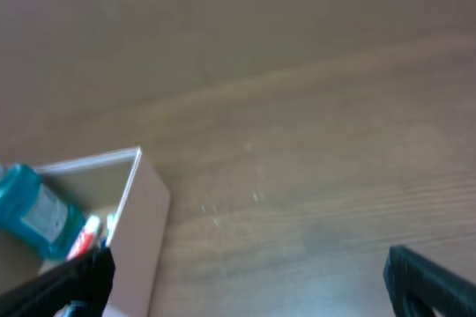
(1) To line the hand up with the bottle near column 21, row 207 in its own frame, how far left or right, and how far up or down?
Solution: The gripper should go 27.2 centimetres to the left and 12.6 centimetres down.
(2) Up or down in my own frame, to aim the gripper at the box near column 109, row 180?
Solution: For pointing at the box near column 109, row 180, the required vertical shift in the gripper frame is down.
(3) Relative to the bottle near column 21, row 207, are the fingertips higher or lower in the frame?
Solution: The fingertips are lower in the frame.
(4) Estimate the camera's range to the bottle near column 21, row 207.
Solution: Around 34.2 centimetres.
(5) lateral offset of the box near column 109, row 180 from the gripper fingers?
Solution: 19.7 centimetres to the left, more or less.
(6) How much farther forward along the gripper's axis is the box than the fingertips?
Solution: Still 28.7 centimetres.
